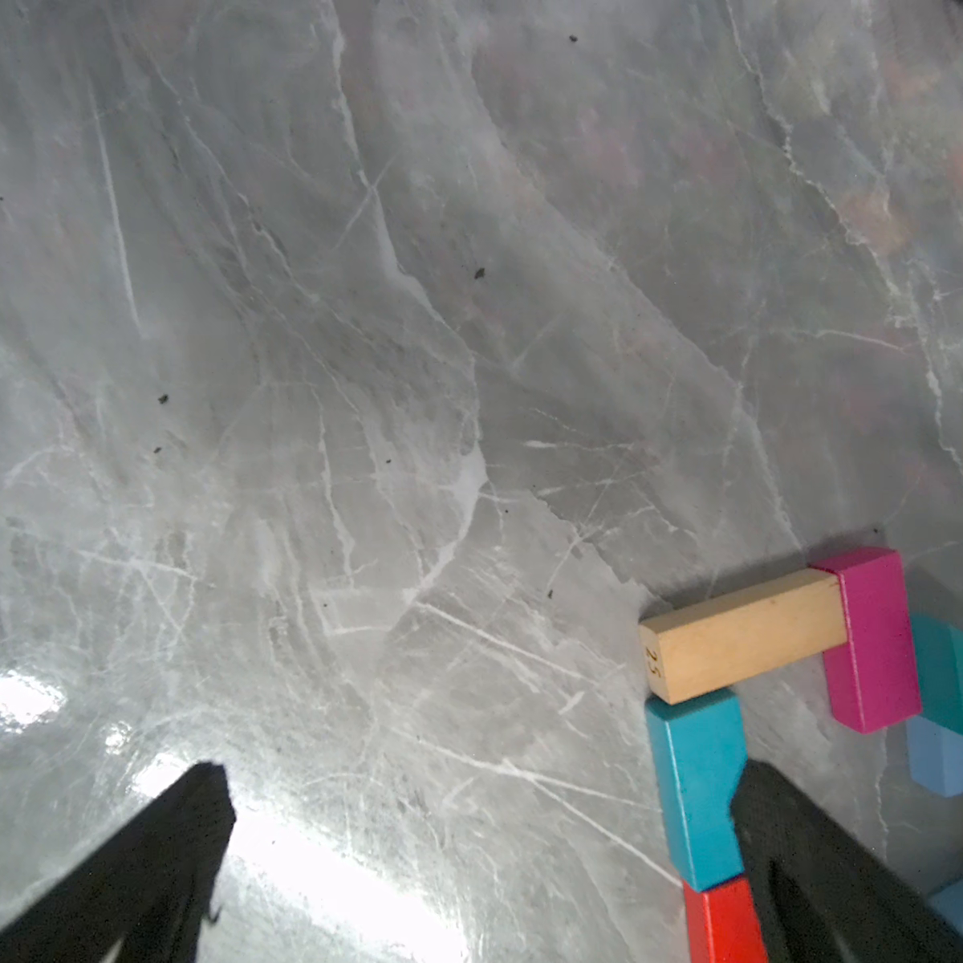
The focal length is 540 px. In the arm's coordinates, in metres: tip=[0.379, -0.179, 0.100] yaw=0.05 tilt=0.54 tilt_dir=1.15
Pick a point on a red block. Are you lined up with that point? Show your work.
Red block: at (722, 917)
Spot straight below the gripper: (429, 646)
Gap right in the image ≈ 0.101 m
Gap up in the image ≈ -0.093 m
Image right, in the arm's axes = (cos(yaw), sin(yaw)) = (cos(0.05), sin(0.05)) = (0.999, 0.050)
Image up, in the arm's axes = (-sin(yaw), cos(yaw)) = (-0.050, 0.999)
Move = gap right × image right + gap up × image up = 0.101 × (0.999, 0.050) + (-0.093) × (-0.050, 0.999) = (0.106, -0.088) m
Goal = tip + move = (0.379, -0.179) + (0.106, -0.088) = (0.485, -0.267) m
Length of the move = √(0.106² + (-0.088)²) = 0.138 m
Lined up (within 0.02 m)? 0.138 ≥ 0.02, so no
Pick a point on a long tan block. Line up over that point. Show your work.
Long tan block: at (754, 630)
Spot straight below the gripper: (429, 646)
Gap right in the image ≈ 0.113 m
Gap up in the image ≈ 0.001 m
Image right, in the arm's axes = (cos(yaw), sin(yaw)) = (cos(0.05), sin(0.05)) = (0.999, 0.050)
Image up, in the arm's axes = (-sin(yaw), cos(yaw)) = (-0.050, 0.999)
Move = gap right × image right + gap up × image up = 0.113 × (0.999, 0.050) + 0.001 × (-0.050, 0.999) = (0.113, 0.007) m
Goal = tip + move = (0.379, -0.179) + (0.113, 0.007) = (0.492, -0.172) m
Length of the move = √(0.113² + 0.007²) = 0.113 m
Lined up before the move (within 0.02 m)? 0.113 ≥ 0.02, so no
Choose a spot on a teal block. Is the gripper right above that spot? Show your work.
Teal block: at (696, 730)
Spot straight below the gripper: (429, 646)
Gap right in the image ≈ 0.090 m
Gap up in the image ≈ -0.030 m
Image right, in the arm's axes = (cos(yaw), sin(yaw)) = (cos(0.05), sin(0.05)) = (0.999, 0.050)
Image up, in the arm's axes = (-sin(yaw), cos(yaw)) = (-0.050, 0.999)
Move = gap right × image right + gap up × image up = 0.090 × (0.999, 0.050) + (-0.030) × (-0.050, 0.999) = (0.091, -0.025) m
Goal = tip + move = (0.379, -0.179) + (0.091, -0.025) = (0.470, -0.204) m
Length of the move = √(0.091² + (-0.025)²) = 0.094 m
Lined up (within 0.02 m)? 0.094 ≥ 0.02, so no
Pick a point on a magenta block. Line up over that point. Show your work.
Magenta block: at (872, 667)
Spot straight below the gripper: (429, 646)
Gap right in the image ≈ 0.163 m
Gap up in the image ≈ -0.014 m
Image right, in the arm's axes = (cos(yaw), sin(yaw)) = (cos(0.05), sin(0.05)) = (0.999, 0.050)
Image up, in the arm's axes = (-sin(yaw), cos(yaw)) = (-0.050, 0.999)
Move = gap right × image right + gap up × image up = 0.163 × (0.999, 0.050) + (-0.014) × (-0.050, 0.999) = (0.164, -0.006) m
Goal = tip + move = (0.379, -0.179) + (0.164, -0.006) = (0.543, -0.185) m
Length of the move = √(0.164² + (-0.006)²) = 0.164 m
Lined up before the move (within 0.02 m)? 0.164 ≥ 0.02, so no
